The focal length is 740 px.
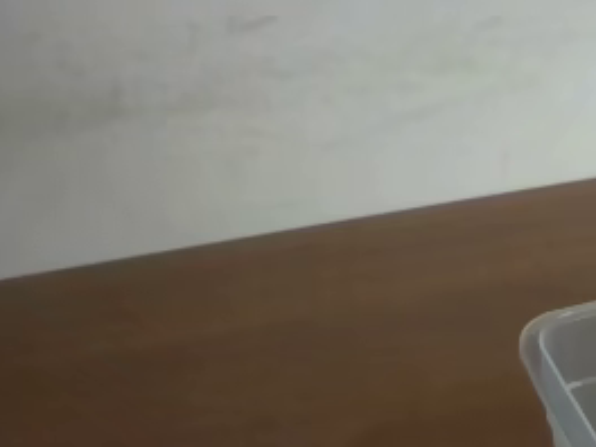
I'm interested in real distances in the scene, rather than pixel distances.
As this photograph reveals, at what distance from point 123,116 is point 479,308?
0.311 meters

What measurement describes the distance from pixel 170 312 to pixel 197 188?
0.390 feet

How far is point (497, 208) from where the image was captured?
593 millimetres

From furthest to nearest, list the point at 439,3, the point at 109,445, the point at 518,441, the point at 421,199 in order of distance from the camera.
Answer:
the point at 421,199
the point at 439,3
the point at 109,445
the point at 518,441

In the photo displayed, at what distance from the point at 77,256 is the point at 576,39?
0.439 meters

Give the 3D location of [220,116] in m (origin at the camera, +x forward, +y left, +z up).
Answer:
(0.598, 0.056, 0.082)

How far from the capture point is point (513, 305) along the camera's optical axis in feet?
1.494

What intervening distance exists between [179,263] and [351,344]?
20.7cm

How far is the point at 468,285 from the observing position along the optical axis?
489mm

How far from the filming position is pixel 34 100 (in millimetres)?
597

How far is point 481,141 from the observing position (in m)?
0.598

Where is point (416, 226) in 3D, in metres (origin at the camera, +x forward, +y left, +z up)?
(0.592, -0.097, -0.003)

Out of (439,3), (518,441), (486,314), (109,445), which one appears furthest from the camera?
(439,3)

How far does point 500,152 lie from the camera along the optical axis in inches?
23.69

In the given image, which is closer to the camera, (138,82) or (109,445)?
(109,445)

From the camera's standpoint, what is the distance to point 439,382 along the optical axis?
1.314 feet

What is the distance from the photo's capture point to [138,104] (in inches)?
23.48

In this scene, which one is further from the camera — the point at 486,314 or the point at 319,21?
the point at 319,21

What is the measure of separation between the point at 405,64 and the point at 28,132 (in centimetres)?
28.7

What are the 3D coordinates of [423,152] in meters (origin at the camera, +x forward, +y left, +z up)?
(0.604, -0.104, 0.059)

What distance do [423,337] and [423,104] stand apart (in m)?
0.220

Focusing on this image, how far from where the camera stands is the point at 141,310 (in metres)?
0.557
